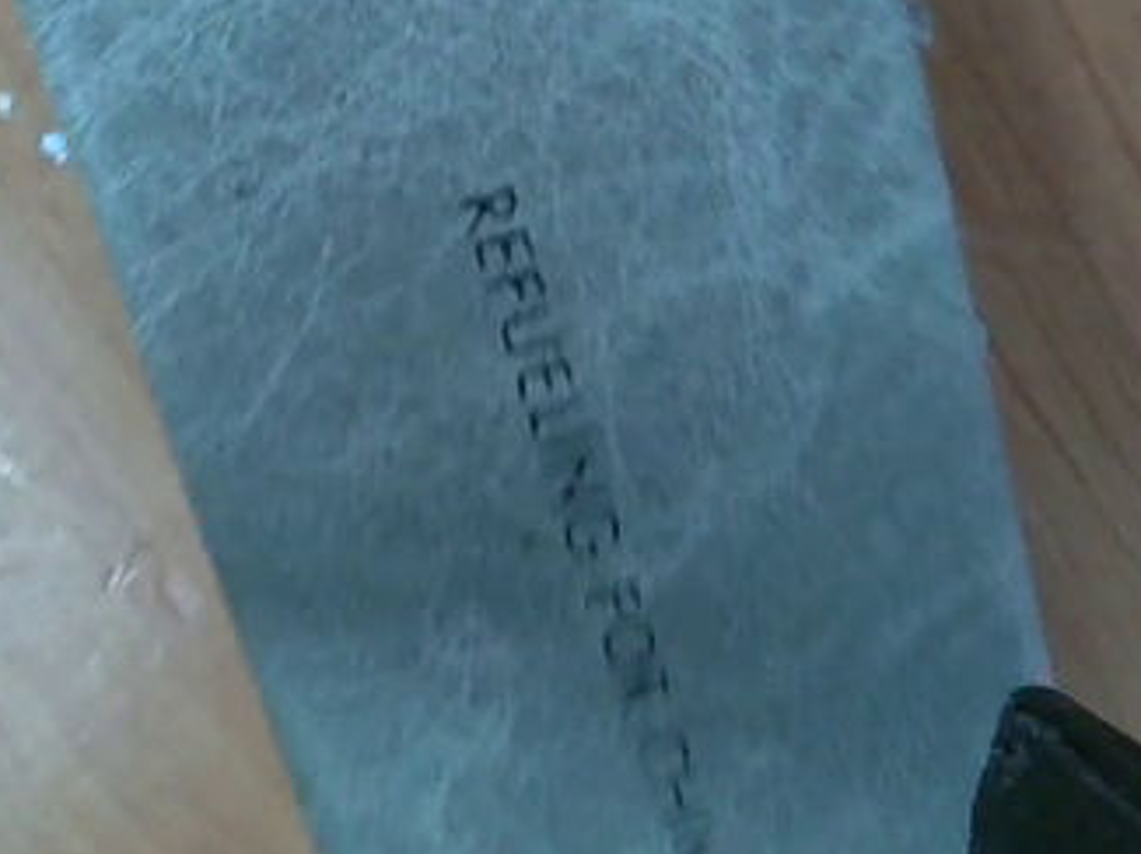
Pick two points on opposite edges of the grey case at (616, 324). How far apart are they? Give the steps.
True size ≈ 6.3 cm
Edge pixels: (172, 436), (953, 241)
Apparent size = √((953 - 172)² + (436 - 241)²) = 805 px
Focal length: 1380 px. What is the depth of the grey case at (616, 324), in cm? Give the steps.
Depth = focal length × true size / apparent size = 1380 × 6.3 / 805 = 10.8 cm
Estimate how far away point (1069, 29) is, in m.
0.138
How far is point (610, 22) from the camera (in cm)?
10.2
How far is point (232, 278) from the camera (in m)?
0.106
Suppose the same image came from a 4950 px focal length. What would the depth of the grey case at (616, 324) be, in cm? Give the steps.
Depth = focal length × true size / apparent size = 4950 × 6.3 / 805 = 38.7 cm
